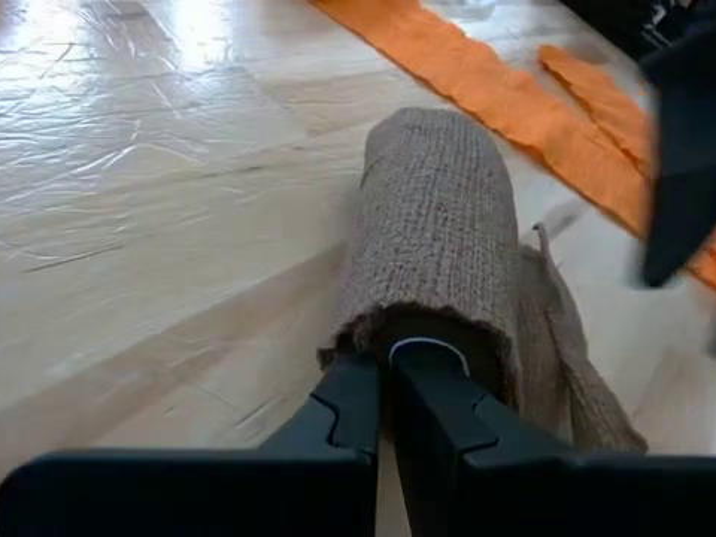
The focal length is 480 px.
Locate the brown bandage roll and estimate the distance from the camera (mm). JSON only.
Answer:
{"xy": [436, 240], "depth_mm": 111}

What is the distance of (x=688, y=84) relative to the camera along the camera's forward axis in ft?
0.502

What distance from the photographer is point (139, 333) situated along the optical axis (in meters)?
0.111

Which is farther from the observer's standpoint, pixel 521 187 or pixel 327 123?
pixel 521 187

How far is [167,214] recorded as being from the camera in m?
0.135

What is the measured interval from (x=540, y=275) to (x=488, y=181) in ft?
0.248

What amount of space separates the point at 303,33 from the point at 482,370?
0.198m

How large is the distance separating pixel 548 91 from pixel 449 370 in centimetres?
30.5

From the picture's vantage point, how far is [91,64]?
0.512 ft

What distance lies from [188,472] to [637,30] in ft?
2.102

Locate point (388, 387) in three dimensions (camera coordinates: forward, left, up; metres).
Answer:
(0.090, -0.006, -0.022)

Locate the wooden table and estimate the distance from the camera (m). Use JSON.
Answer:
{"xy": [76, 179], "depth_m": 0.128}

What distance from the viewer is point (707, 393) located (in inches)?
8.09

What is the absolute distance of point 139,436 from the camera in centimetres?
9.8

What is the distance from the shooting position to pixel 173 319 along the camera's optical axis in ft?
0.385

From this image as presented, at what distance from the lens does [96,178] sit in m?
0.131

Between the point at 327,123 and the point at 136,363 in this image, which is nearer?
the point at 136,363

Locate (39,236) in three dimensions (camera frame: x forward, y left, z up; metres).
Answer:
(0.114, 0.078, 0.008)

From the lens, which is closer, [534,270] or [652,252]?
[652,252]
